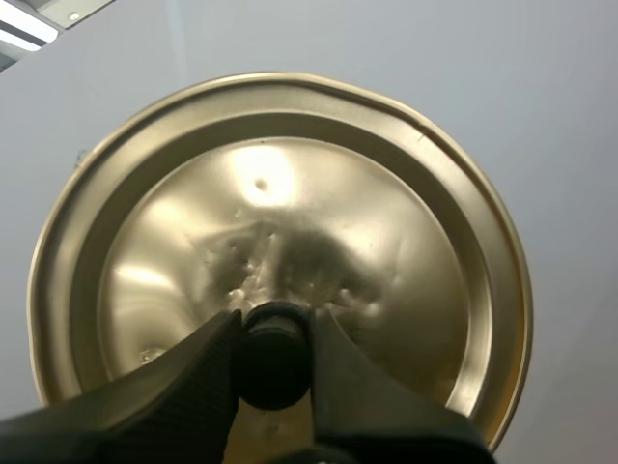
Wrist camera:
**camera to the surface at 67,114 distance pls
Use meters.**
Depth: 0.292 m.

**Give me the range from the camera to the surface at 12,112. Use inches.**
Around 11.3 in.

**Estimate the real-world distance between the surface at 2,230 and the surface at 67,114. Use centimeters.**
Approximately 10.4 cm.

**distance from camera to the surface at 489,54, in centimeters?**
It's roughly 30.7 cm from the lens.

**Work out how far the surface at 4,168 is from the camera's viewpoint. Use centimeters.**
29.2 cm.

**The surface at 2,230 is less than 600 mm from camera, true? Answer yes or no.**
yes

